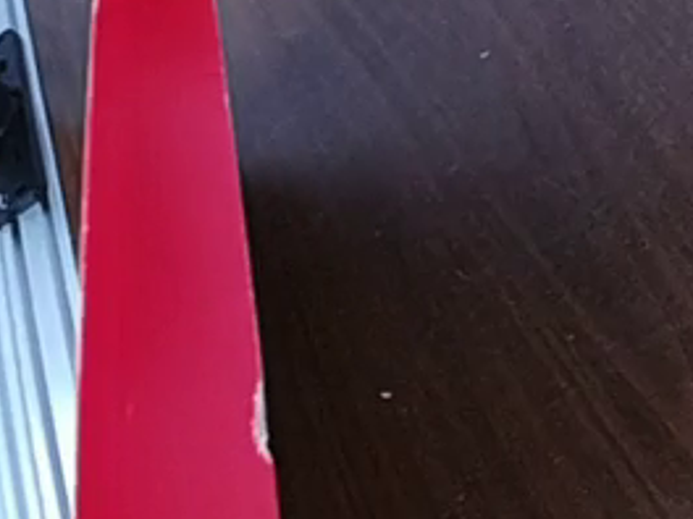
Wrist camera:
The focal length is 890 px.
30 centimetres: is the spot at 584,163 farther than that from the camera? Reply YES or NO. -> YES.
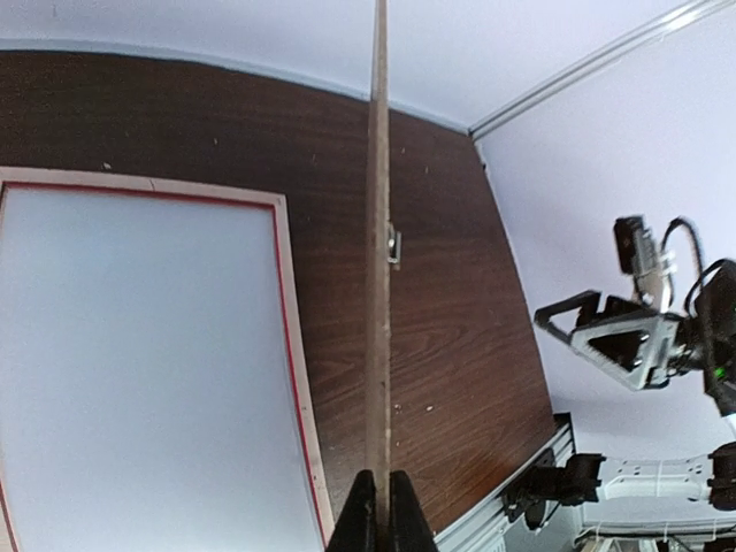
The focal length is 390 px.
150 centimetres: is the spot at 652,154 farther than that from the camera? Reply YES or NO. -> NO.
